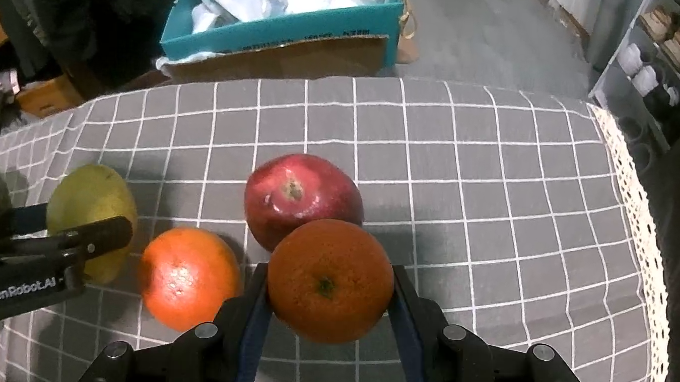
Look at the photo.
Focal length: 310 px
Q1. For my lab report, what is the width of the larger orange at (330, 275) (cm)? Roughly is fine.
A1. Close to 4 centimeters.

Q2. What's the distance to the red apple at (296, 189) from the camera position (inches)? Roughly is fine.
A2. Depth: 7 inches.

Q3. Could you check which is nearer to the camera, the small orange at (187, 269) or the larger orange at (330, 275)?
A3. Should be the larger orange.

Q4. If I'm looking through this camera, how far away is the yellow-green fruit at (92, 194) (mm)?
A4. About 151 millimeters from the camera.

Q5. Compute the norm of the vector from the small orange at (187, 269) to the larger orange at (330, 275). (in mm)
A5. I'd say 104 millimeters.

